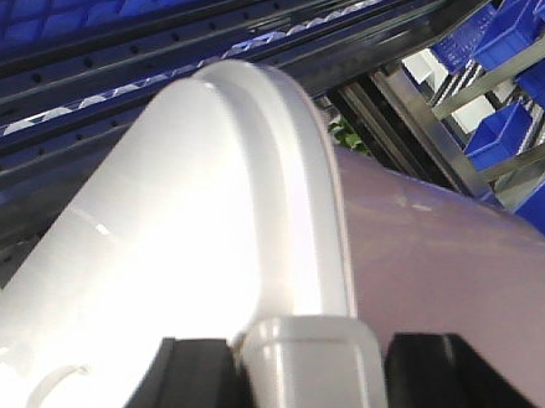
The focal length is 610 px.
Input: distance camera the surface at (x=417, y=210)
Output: 19.7 centimeters
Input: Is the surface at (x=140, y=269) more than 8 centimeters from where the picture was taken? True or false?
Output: true
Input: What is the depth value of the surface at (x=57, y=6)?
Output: 37.6 centimeters
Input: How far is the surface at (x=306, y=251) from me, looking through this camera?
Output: 11.7 centimeters
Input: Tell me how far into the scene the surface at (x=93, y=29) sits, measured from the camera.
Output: 43.6 centimeters
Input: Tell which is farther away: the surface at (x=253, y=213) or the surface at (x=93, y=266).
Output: the surface at (x=93, y=266)
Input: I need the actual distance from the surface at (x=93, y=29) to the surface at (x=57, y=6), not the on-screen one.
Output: 6.1 centimeters
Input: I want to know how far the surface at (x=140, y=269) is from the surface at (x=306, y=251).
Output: 6.2 centimeters
